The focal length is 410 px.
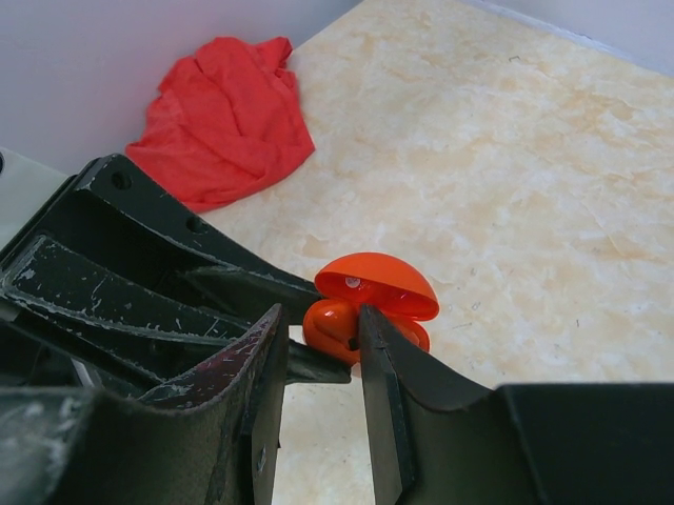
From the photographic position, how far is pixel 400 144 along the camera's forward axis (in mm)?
532

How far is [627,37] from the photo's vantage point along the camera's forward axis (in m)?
0.52

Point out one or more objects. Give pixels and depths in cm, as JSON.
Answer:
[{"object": "crumpled red cloth", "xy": [226, 117], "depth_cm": 56.2}]

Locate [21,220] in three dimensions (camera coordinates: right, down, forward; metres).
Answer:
(-0.113, -0.013, 0.146)

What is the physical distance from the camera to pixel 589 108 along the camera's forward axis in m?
0.50

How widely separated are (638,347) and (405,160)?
0.31 m

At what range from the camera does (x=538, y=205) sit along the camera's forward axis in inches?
17.64

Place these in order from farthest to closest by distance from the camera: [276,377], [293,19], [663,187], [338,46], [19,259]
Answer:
1. [293,19]
2. [338,46]
3. [663,187]
4. [19,259]
5. [276,377]

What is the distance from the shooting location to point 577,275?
0.40m

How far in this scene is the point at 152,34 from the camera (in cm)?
58.6

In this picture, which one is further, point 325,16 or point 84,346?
point 325,16

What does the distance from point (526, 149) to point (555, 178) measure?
0.05m

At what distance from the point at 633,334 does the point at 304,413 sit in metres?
0.31

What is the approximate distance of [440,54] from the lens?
605mm

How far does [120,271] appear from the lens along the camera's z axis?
0.17 m

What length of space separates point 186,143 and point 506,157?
406 millimetres

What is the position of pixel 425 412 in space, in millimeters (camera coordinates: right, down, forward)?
(12, 21, 55)

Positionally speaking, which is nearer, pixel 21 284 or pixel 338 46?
pixel 21 284
